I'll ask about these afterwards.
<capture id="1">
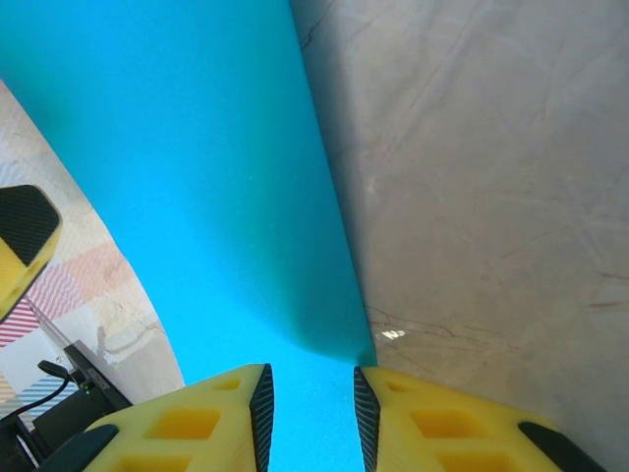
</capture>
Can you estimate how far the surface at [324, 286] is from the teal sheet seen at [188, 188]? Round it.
5 cm

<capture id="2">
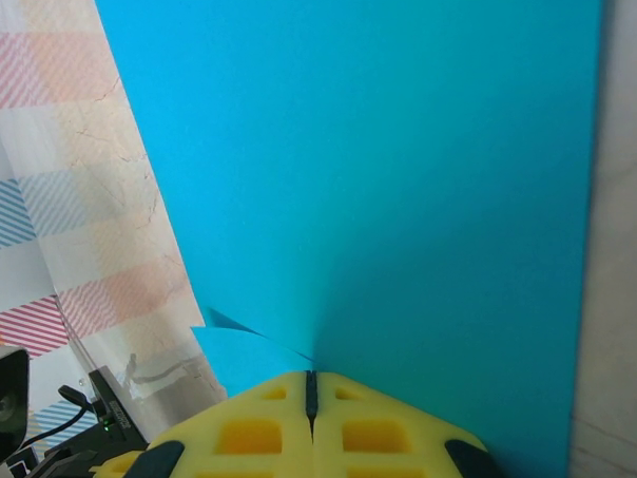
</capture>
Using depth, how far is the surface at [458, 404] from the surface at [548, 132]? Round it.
4 cm

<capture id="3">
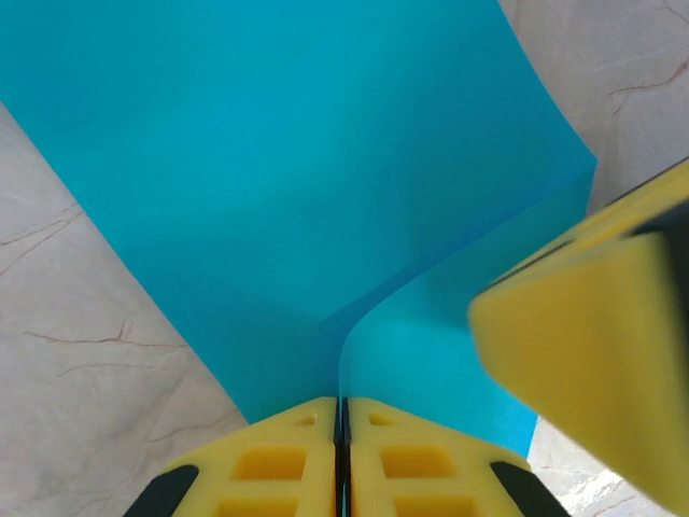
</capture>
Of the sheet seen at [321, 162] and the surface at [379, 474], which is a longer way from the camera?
the sheet seen at [321, 162]

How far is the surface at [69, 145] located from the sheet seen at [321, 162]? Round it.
5 cm

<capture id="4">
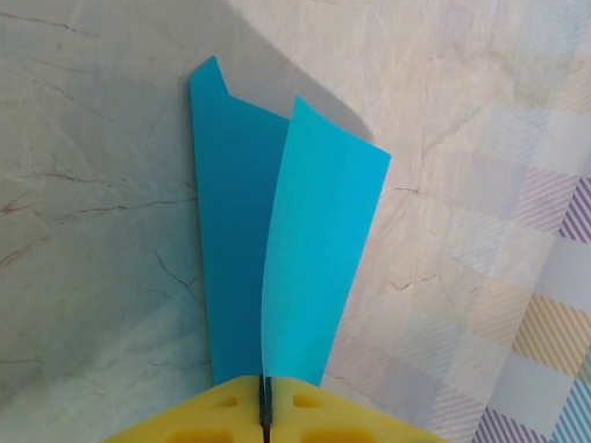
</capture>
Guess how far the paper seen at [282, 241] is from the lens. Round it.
13 cm

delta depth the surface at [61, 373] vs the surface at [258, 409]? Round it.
2 cm

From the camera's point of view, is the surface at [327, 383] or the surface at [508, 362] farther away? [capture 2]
the surface at [327, 383]

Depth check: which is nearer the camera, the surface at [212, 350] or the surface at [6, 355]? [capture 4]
the surface at [6, 355]

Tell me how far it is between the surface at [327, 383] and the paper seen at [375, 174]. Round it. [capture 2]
4 cm

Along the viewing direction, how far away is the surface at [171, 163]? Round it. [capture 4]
10 cm

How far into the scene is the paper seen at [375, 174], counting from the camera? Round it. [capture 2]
6 cm

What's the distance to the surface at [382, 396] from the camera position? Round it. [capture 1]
7 cm

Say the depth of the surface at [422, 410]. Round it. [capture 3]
10 cm

